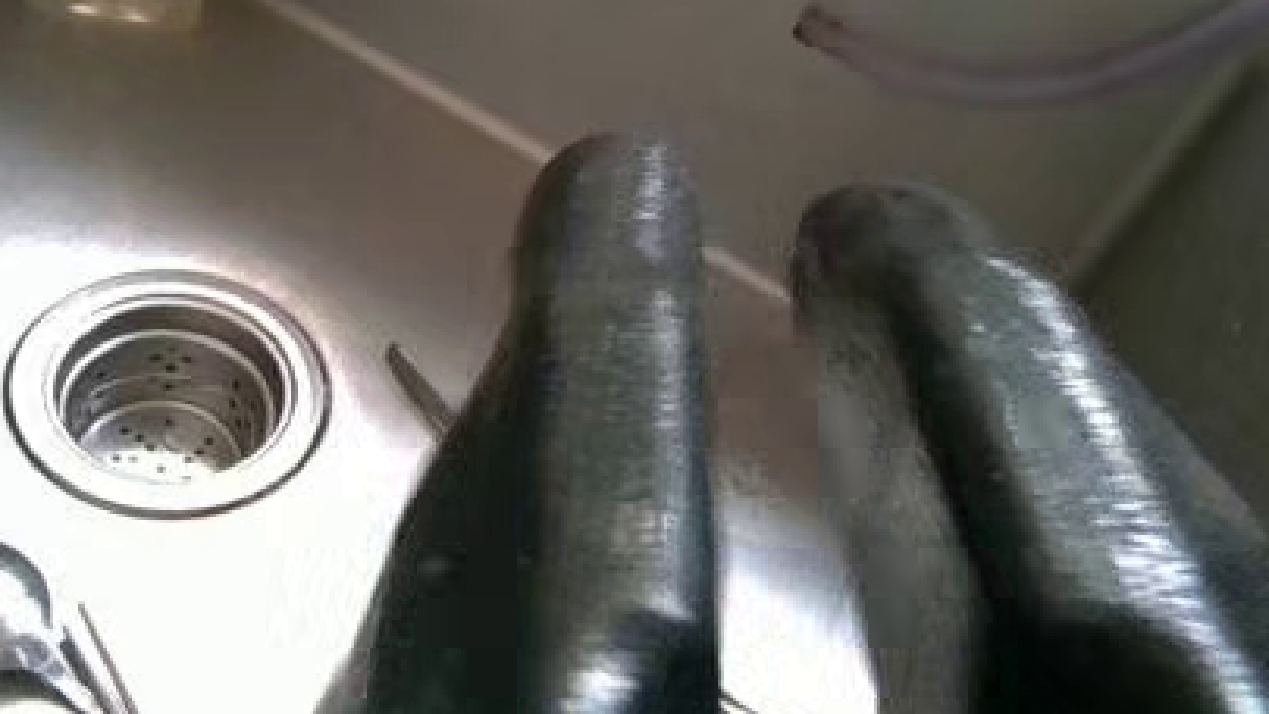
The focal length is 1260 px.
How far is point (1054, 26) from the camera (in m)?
0.453
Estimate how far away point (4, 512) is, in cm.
39.1
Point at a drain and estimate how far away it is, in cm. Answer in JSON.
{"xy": [167, 393], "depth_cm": 46.4}
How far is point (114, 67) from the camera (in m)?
0.557
